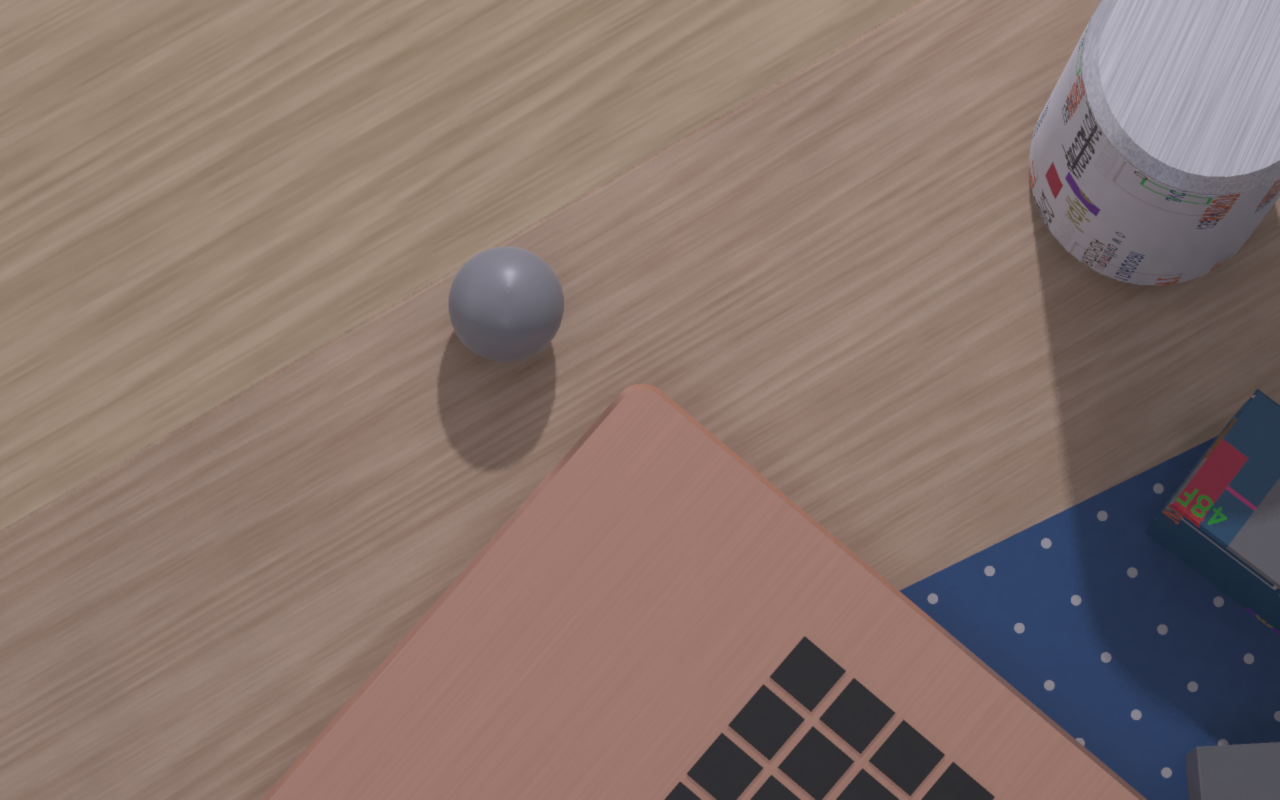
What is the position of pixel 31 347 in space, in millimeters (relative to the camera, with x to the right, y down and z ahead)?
(-290, -25, 2105)

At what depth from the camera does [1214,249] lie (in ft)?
4.295

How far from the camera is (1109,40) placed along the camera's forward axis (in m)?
1.247

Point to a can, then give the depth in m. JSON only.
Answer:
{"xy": [1162, 137], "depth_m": 1.242}

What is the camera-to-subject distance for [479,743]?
128.7cm

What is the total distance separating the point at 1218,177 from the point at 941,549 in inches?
6.06

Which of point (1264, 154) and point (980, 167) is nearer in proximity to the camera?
point (1264, 154)

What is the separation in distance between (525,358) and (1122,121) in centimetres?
19.5

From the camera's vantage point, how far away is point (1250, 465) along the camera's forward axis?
50.78 inches

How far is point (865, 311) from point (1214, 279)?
0.108 m

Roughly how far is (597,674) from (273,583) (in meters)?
0.101

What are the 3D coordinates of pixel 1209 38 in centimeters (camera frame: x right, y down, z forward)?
(16.1, -10.2, 124.9)

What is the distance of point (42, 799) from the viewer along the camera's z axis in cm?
128.9

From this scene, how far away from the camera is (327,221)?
212.8cm

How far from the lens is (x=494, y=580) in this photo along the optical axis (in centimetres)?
129.9

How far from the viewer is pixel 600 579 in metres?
1.301
